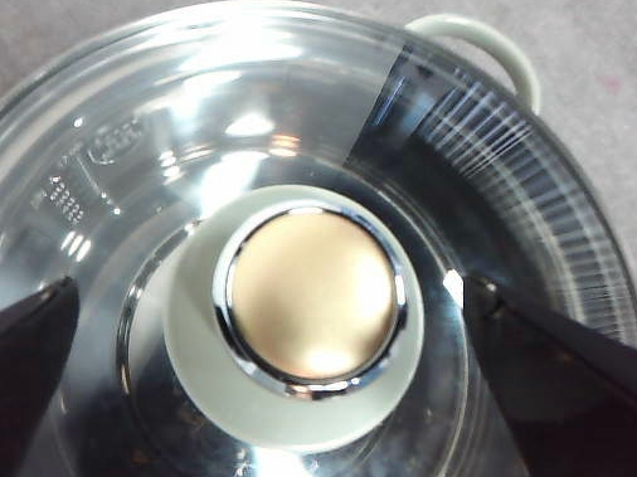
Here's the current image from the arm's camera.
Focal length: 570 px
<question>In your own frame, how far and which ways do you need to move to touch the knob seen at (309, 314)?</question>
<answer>0.9 cm to the right, 0.3 cm down and 0.4 cm back</answer>
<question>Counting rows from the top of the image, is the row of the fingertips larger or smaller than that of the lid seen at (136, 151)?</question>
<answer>larger</answer>
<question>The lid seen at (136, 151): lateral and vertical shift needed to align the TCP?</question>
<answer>5.4 cm to the left and 0.1 cm up</answer>
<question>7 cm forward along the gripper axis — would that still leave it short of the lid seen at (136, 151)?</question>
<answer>yes</answer>
